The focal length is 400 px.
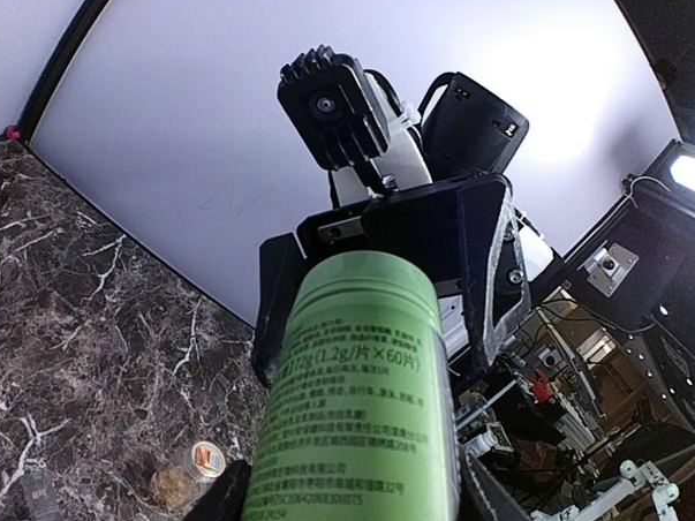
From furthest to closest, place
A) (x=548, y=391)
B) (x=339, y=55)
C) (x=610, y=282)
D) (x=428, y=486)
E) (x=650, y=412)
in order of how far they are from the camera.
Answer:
1. (x=548, y=391)
2. (x=650, y=412)
3. (x=610, y=282)
4. (x=339, y=55)
5. (x=428, y=486)

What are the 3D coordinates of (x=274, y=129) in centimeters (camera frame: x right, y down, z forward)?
(-12.0, -21.7, 62.5)

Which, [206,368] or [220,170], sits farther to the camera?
[220,170]

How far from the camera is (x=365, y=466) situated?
0.211 ft

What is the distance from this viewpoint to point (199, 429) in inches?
17.51

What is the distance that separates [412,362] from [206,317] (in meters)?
0.593

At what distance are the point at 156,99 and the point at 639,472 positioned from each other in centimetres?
140.4

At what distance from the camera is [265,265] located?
18.7 cm

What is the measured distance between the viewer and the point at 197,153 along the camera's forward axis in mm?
629

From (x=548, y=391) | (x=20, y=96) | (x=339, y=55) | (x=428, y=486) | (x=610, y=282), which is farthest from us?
(x=548, y=391)

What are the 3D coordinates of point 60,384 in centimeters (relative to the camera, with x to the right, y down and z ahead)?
(-31.2, 13.3, 33.6)

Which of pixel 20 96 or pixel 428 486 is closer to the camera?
pixel 428 486

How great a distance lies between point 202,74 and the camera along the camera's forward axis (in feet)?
1.884

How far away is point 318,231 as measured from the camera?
21.2cm

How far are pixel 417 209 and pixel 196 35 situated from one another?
57.7 cm

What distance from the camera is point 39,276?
1.324 feet

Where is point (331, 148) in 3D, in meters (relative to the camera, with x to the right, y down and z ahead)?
(-0.007, -0.052, 0.178)

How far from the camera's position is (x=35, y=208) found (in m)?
0.465

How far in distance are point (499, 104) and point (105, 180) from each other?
0.683 m

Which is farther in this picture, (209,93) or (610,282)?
(610,282)

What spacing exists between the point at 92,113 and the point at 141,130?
0.109m

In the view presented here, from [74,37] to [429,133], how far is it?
2.174ft

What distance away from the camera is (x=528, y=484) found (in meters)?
2.871
